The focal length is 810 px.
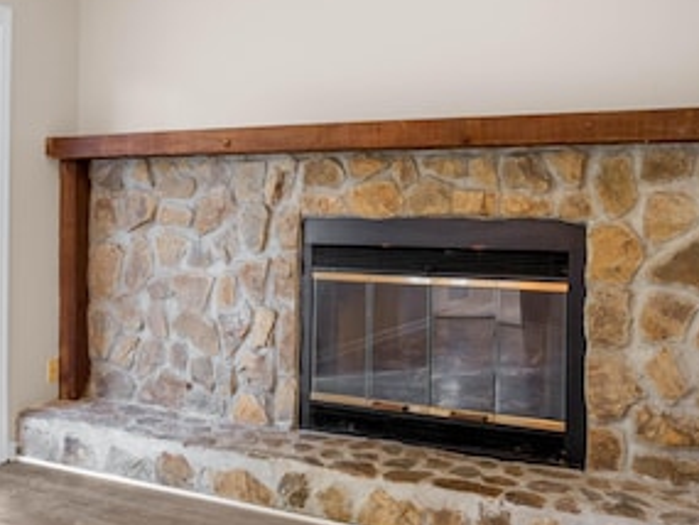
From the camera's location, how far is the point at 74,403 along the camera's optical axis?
3.73m

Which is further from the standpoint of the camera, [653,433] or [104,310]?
[104,310]

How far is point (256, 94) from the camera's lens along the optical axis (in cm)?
352

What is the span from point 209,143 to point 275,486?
1398 millimetres

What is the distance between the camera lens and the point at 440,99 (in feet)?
10.7

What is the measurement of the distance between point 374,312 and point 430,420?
1.54 ft

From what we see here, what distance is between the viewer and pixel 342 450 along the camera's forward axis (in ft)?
10.7

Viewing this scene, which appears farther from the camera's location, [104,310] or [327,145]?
[104,310]

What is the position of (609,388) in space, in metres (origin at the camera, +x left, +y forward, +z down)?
(-0.88, 3.07, 0.43)

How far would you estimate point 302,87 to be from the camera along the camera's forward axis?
344 centimetres

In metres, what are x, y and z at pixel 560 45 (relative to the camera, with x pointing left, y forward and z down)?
(-0.75, 3.10, -0.80)

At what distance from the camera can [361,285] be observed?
3.42 metres

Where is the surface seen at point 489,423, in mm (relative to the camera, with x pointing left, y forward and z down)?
(-505, 3264, 599)

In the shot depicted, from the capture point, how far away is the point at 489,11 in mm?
3173

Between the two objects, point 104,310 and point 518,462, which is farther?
point 104,310

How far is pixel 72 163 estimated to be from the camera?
370cm

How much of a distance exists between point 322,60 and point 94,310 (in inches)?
63.9

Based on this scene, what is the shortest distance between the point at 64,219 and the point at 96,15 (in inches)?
40.2

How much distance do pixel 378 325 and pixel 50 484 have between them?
4.95 feet

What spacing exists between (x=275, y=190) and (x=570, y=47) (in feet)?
4.14

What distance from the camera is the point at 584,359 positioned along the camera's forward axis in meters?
3.11
